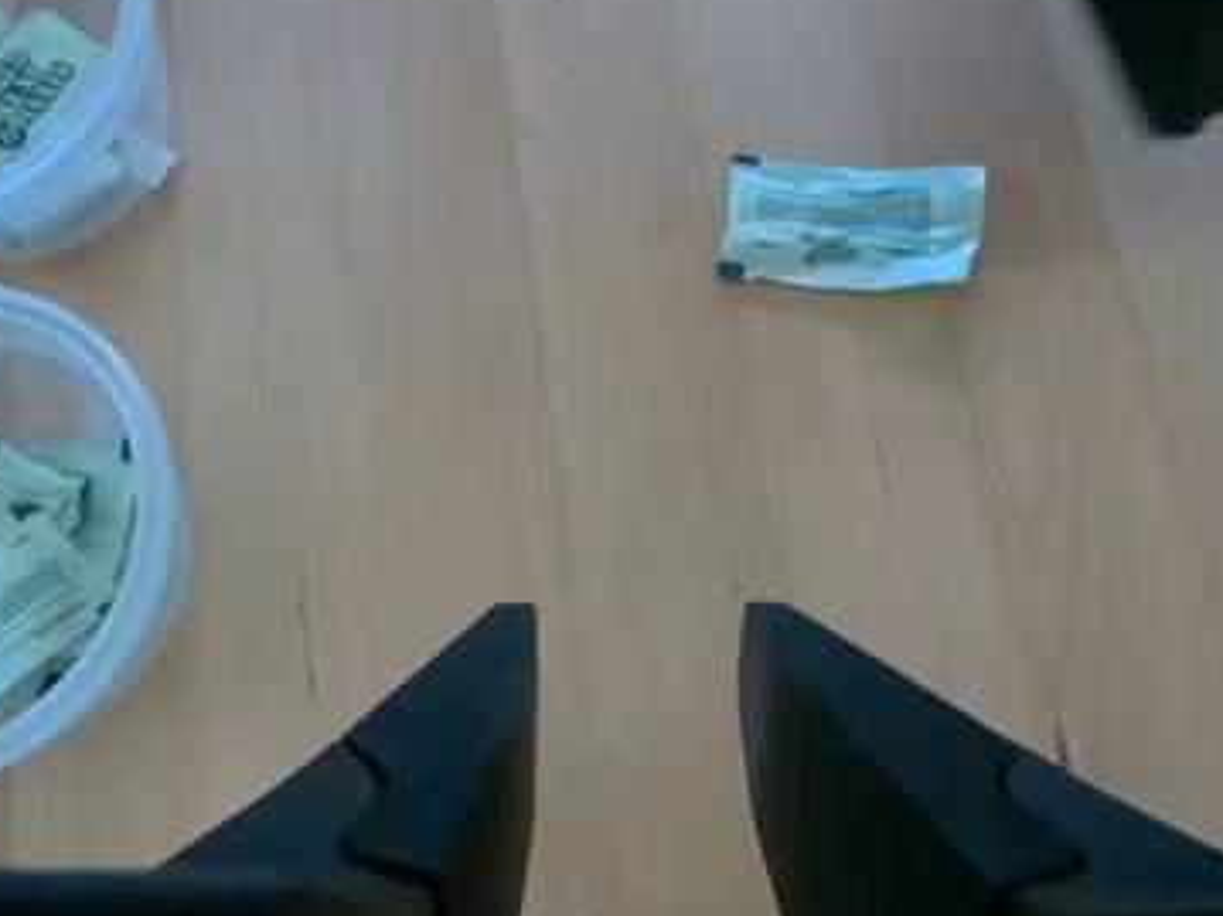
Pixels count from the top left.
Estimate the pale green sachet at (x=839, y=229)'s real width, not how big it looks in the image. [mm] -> Roughly 30 mm.
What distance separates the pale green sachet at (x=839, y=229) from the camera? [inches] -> Roughly 10.6 in.
